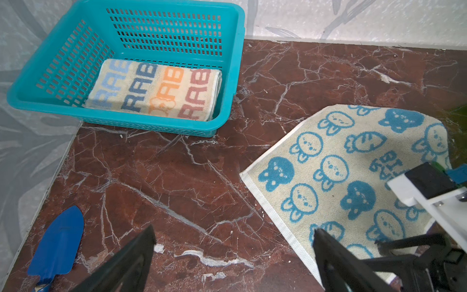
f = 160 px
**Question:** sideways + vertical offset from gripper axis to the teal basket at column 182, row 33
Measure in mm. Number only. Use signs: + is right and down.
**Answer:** -107, -132

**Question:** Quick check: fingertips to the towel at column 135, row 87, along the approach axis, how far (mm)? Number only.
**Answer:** 293

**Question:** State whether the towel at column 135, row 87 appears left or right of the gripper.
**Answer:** left

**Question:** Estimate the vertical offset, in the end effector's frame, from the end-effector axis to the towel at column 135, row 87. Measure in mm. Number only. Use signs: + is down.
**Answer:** -36

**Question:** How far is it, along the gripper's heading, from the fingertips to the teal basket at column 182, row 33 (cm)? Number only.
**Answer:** 37

